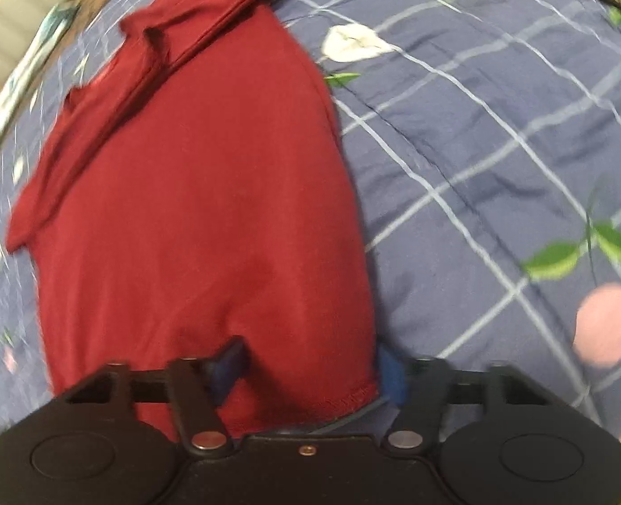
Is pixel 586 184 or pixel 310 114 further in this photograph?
pixel 310 114

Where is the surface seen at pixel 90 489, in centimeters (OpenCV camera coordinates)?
(-3.6, 3.8, 3.5)

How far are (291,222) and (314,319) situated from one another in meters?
0.049

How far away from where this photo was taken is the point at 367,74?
19.9 centimetres

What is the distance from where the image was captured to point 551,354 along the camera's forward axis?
125 mm

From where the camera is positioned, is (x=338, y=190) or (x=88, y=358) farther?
(x=88, y=358)

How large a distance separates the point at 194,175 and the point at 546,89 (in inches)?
9.40

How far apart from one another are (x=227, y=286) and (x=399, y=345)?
3.64 inches

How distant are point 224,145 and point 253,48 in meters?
0.098

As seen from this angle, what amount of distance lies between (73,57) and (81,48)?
0.023 meters

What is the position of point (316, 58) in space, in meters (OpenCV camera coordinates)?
(0.004, -0.144, 0.218)

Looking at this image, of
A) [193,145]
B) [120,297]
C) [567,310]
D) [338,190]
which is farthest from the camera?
[193,145]

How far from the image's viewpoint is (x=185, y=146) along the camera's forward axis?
23.7 centimetres

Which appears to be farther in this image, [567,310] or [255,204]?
[255,204]

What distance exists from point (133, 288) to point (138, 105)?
7.69 inches

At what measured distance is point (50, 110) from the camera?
1.421 ft

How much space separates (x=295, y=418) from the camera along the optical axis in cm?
14.0

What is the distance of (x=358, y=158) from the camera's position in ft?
0.618

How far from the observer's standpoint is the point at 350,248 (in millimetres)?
160

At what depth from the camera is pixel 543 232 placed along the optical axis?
0.139 meters

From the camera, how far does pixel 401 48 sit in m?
0.193

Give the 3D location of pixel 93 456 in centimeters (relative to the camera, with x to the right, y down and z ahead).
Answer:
(-4.0, 3.7, 4.3)

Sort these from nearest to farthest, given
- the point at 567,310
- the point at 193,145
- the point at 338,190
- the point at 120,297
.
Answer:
1. the point at 567,310
2. the point at 338,190
3. the point at 120,297
4. the point at 193,145
